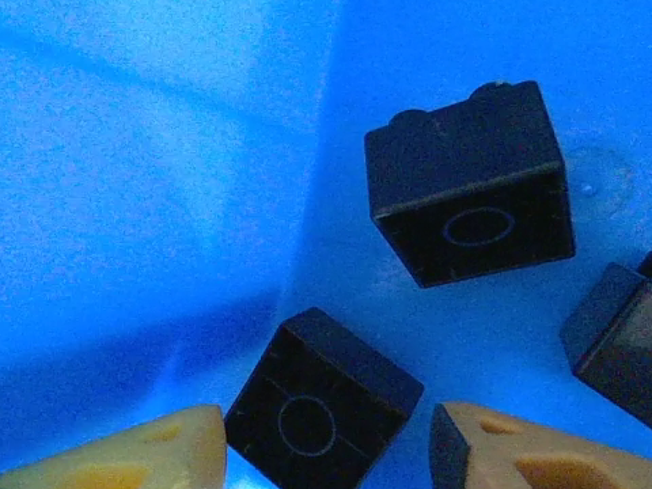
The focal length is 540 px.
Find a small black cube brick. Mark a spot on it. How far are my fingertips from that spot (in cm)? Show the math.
Where the fingertips would meet: at (328, 432), depth ≈ 9.3 cm
Small black cube brick: at (323, 402), depth ≈ 10.9 cm
Ahead = object depth - fingertip depth = 10.9 - 9.3 = 1.6 cm
Right of the fingertips ≈ -0.1 cm
Down from the fingertips ≈ 0.0 cm
Distance = sqrt(ahead^2 + right^2 + down^2) = sqrt(1.6^2 + (-0.1)^2 + 0.0^2) = 1.6 cm
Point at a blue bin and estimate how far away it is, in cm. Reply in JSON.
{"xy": [140, 90], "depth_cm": 7.6}
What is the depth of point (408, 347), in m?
0.13
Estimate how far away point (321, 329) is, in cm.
11.9
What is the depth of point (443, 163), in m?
0.09
